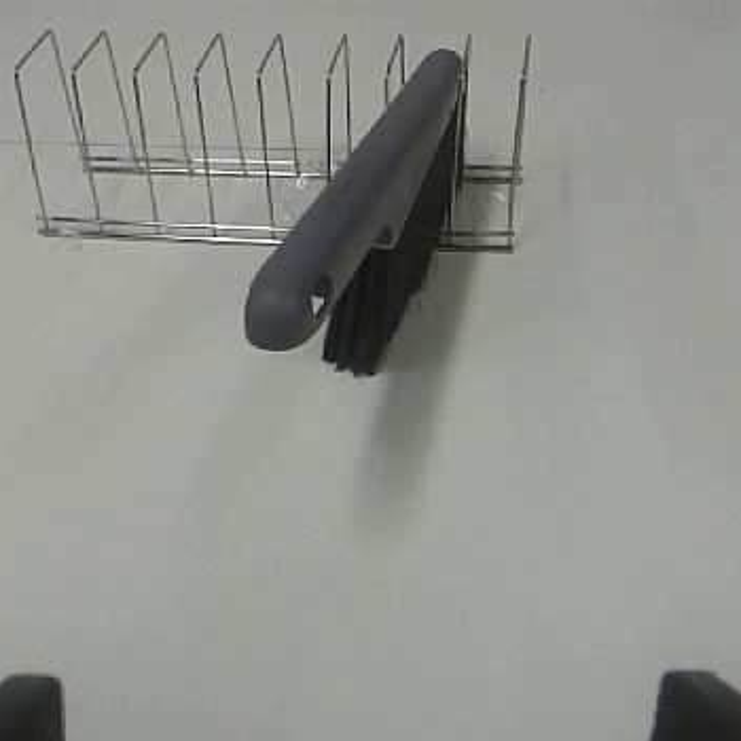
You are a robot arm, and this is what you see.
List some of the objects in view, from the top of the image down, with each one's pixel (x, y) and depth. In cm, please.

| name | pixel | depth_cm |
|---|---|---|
| metal wire rack | [149, 174] | 68.8 |
| black brush | [354, 261] | 45.1 |

